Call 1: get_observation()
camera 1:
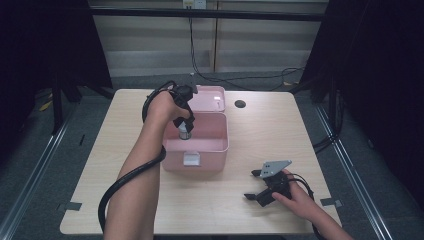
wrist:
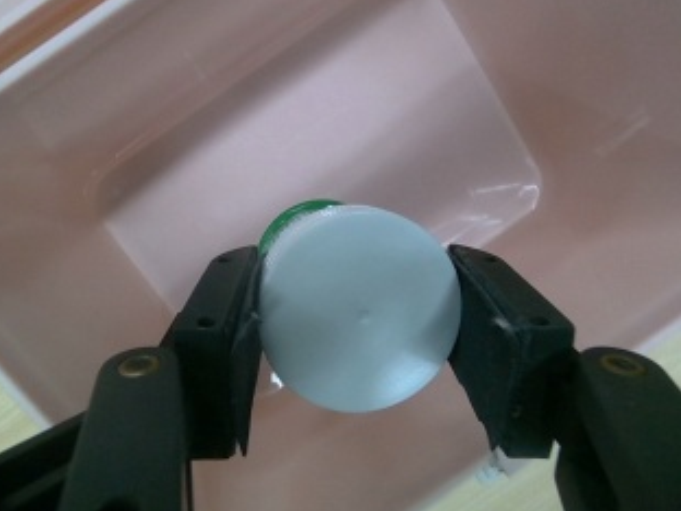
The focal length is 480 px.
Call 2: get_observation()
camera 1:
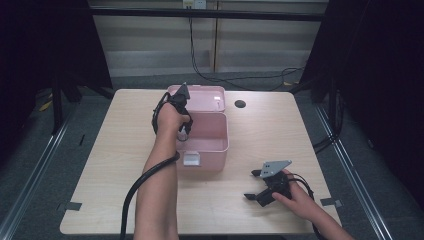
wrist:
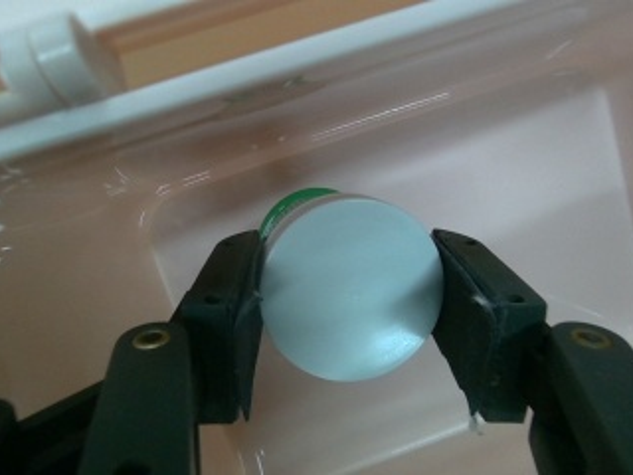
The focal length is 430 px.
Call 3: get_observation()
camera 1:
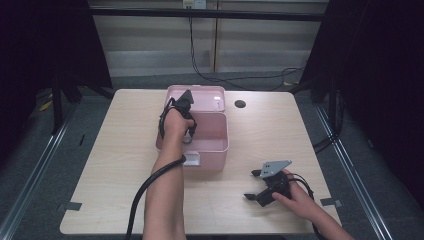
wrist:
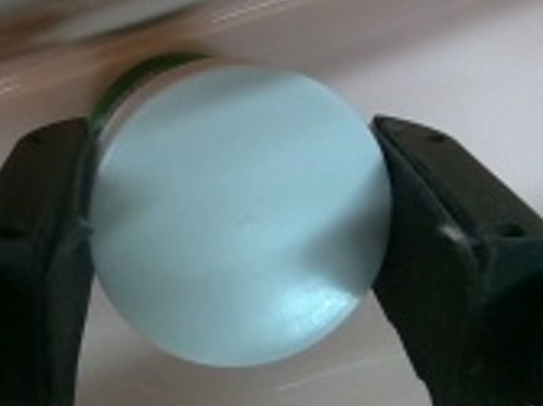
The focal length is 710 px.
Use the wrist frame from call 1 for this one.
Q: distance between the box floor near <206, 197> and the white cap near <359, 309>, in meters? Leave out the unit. 0.164
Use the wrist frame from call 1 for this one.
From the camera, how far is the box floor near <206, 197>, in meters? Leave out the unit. 0.233
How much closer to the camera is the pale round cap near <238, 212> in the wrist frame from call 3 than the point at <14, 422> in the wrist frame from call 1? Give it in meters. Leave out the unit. 0.146
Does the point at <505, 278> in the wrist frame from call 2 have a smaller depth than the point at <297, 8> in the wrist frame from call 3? Yes
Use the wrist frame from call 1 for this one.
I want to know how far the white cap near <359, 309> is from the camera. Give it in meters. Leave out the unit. 0.091
